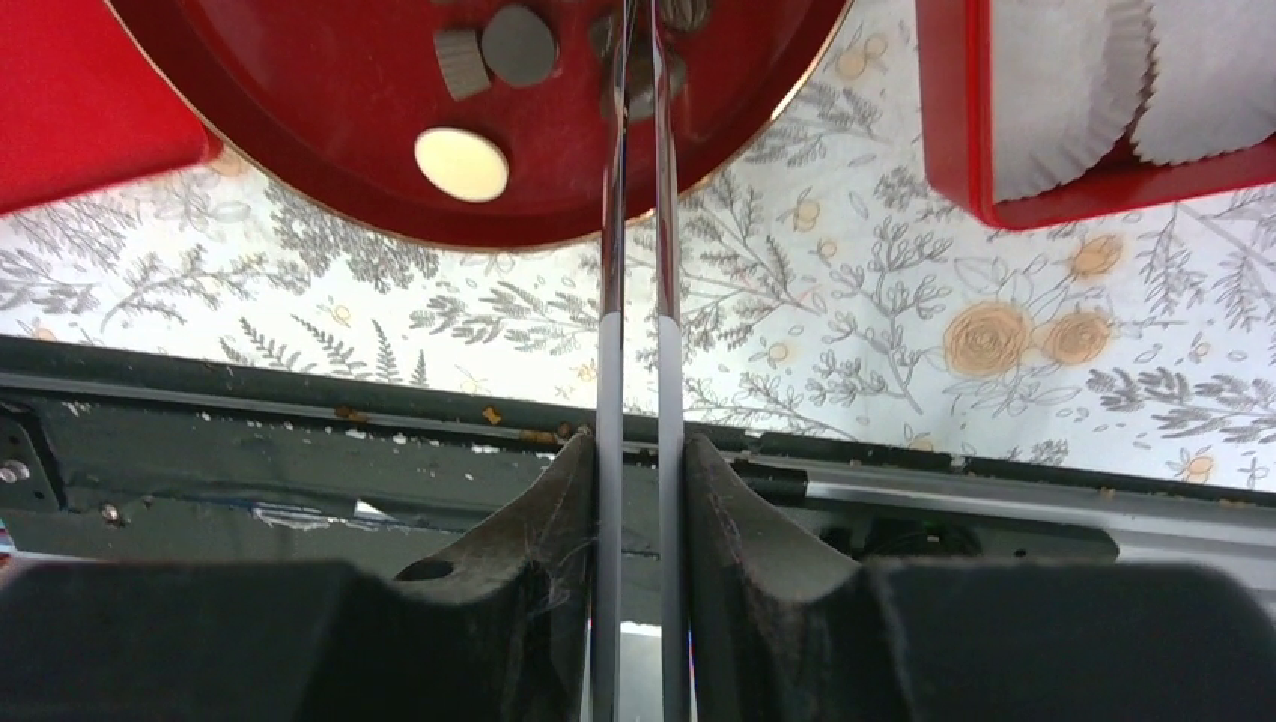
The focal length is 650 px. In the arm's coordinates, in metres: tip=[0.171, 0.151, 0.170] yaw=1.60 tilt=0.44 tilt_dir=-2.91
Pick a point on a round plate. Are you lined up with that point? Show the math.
Round plate: at (307, 75)
Where the gripper would land: (678, 250)
Offset right in the image ≈ -0.159 m
Offset up in the image ≈ 0.077 m
Image right, in the arm's axes = (cos(yaw), sin(yaw)) = (cos(1.60), sin(1.60)) = (-0.029, 1.000)
Image up, in the arm's axes = (-sin(yaw), cos(yaw)) = (-1.000, -0.029)
Move = offset right × image right + offset up × image up = -0.159 × (-0.029, 1.000) + 0.077 × (-1.000, -0.029) = (-0.072, -0.161) m
Goal = tip + move = (0.171, 0.151) + (-0.072, -0.161) = (0.099, -0.010) m
Length of the move = √((-0.072)² + (-0.161)²) = 0.176 m
Lined up (within 0.02 m)? 0.176 ≥ 0.02, so no
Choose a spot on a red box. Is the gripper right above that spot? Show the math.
Red box: at (1127, 184)
Where the gripper would land: (678, 250)
Offset right in the image ≈ 0.166 m
Offset up in the image ≈ 0.037 m
Image right, in the arm's axes = (cos(yaw), sin(yaw)) = (cos(1.60), sin(1.60)) = (-0.029, 1.000)
Image up, in the arm's axes = (-sin(yaw), cos(yaw)) = (-1.000, -0.029)
Move = offset right × image right + offset up × image up = 0.166 × (-0.029, 1.000) + 0.037 × (-1.000, -0.029) = (-0.042, 0.165) m
Goal = tip + move = (0.171, 0.151) + (-0.042, 0.165) = (0.129, 0.316) m
Length of the move = √((-0.042)² + 0.165²) = 0.170 m
Lined up (within 0.02 m)? 0.170 ≥ 0.02, so no
